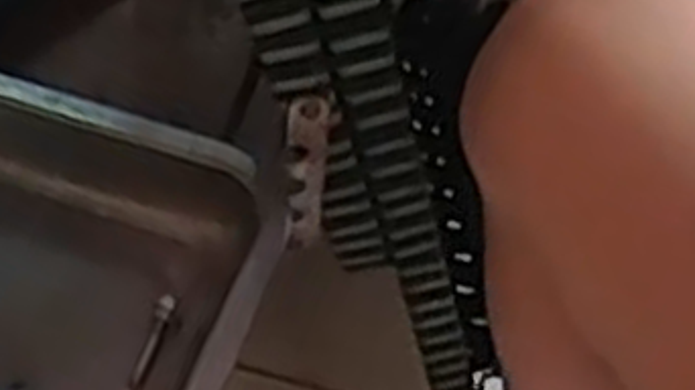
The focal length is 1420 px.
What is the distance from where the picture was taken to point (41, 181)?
2.026 ft

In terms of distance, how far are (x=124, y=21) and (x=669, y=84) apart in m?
0.324

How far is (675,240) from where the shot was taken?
1.518ft

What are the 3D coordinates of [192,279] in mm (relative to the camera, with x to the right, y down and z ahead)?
(-66, 36, 599)

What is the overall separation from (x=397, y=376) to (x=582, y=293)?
1.792ft

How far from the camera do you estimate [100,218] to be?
2.013 ft

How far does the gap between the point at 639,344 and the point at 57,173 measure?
0.262m

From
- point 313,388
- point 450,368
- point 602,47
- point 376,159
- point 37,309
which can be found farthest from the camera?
point 313,388

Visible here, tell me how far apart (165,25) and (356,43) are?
0.491 ft

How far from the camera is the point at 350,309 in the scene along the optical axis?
3.388ft

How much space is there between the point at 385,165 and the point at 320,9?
0.385 ft

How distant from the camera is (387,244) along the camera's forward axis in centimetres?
72.3

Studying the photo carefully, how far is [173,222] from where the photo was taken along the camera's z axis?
1.996 feet

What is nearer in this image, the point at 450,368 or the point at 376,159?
the point at 376,159

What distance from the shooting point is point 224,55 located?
2.313 ft

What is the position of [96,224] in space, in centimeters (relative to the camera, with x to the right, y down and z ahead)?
(-10.9, 1.3, 61.1)

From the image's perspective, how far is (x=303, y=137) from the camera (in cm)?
63.2

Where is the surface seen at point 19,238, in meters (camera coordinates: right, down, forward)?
(-0.142, 0.019, 0.608)

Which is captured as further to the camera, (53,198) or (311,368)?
(311,368)

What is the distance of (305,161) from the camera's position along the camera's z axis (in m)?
0.646

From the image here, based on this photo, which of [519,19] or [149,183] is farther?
[149,183]

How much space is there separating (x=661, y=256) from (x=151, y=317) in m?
0.217

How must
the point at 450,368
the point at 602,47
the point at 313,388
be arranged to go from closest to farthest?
1. the point at 602,47
2. the point at 450,368
3. the point at 313,388
